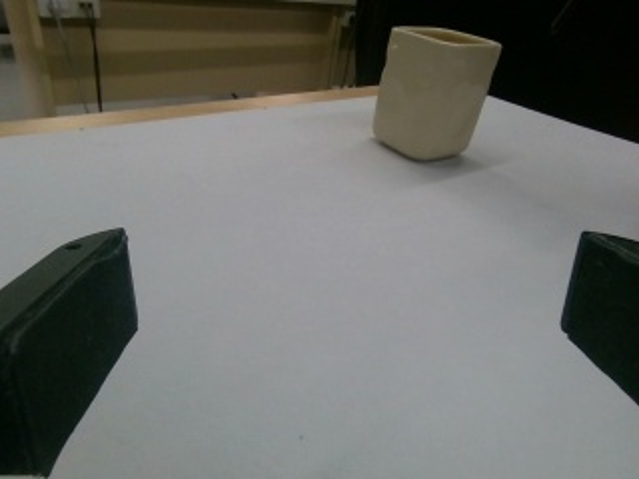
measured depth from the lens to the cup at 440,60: 36.4 cm
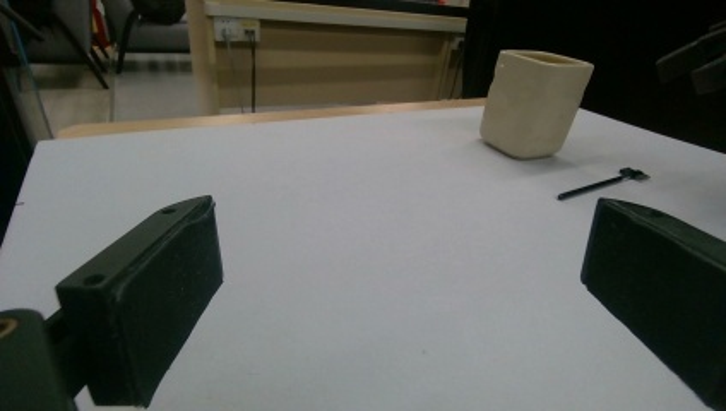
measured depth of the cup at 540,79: 38.3 cm
